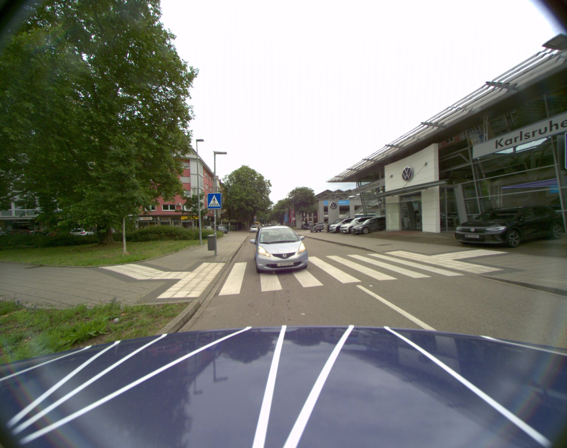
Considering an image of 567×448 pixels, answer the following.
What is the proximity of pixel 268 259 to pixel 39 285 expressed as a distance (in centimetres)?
678

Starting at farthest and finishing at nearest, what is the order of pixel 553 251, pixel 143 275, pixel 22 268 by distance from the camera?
pixel 22 268
pixel 553 251
pixel 143 275

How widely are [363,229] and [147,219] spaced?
37.6 meters

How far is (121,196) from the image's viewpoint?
9841 millimetres

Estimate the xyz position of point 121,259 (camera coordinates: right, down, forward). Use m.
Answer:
(-7.91, 1.58, 9.63)

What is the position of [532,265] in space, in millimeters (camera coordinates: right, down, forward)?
(7601, 1216, 6099)

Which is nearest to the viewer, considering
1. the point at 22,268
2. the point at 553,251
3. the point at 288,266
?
the point at 288,266

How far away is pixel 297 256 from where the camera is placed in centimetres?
648

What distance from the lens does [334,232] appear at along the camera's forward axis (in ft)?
86.8

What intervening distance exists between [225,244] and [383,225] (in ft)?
49.3

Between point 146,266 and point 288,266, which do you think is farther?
point 146,266

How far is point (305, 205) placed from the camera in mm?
48513

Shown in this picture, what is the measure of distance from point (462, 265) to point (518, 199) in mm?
29848

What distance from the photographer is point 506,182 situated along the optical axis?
83.8 ft

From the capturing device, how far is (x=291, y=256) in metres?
6.06

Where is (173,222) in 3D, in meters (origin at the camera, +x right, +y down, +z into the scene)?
(-22.44, -0.81, 40.35)

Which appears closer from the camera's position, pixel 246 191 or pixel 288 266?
pixel 288 266

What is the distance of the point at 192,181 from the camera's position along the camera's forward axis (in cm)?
4058

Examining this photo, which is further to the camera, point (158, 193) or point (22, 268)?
point (158, 193)

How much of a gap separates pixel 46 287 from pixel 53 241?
1623cm

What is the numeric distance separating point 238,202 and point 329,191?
82.1 ft

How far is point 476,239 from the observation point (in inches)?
340

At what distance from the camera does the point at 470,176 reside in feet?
47.7
